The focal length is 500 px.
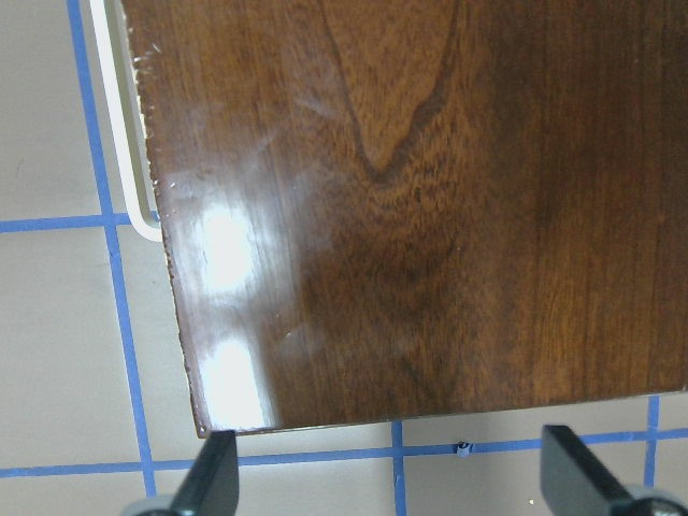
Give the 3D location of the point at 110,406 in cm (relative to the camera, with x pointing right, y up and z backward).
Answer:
(-22.2, -13.8, -46.8)

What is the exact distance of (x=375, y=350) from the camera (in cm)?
23.3

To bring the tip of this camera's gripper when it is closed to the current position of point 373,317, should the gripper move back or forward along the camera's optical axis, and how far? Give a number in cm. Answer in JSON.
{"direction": "forward", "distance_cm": 7.0}

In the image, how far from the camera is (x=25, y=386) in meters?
0.465

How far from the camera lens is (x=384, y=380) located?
236mm

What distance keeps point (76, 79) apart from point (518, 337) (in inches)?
15.76

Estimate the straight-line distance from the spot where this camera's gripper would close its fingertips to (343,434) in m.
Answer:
0.330

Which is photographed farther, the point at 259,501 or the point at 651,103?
the point at 259,501

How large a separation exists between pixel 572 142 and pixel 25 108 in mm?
428

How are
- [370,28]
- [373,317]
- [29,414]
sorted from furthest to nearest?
[29,414] > [373,317] > [370,28]

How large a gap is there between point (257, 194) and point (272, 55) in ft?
0.190

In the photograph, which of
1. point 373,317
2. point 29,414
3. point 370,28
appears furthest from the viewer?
point 29,414

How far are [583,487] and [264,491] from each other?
0.426 meters

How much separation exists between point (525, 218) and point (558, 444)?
11.3 cm

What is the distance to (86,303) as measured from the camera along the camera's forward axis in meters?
0.450

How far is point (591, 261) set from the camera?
0.225 metres

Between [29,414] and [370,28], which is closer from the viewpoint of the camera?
[370,28]

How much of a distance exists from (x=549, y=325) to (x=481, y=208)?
65 millimetres

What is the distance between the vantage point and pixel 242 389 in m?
0.237

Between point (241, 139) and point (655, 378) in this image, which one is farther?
point (655, 378)

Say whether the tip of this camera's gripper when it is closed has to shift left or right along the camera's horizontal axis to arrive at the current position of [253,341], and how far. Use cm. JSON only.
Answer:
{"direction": "left", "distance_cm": 5.6}

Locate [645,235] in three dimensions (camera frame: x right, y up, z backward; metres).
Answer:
(0.133, 0.011, -0.222)

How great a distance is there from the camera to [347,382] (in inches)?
9.31

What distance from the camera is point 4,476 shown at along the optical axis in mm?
482

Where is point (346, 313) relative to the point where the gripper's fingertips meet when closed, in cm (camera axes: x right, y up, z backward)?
(-1.3, 3.3, -6.9)

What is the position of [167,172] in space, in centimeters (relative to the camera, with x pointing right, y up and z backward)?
(-7.8, 3.8, -21.7)

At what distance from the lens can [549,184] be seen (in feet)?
0.713
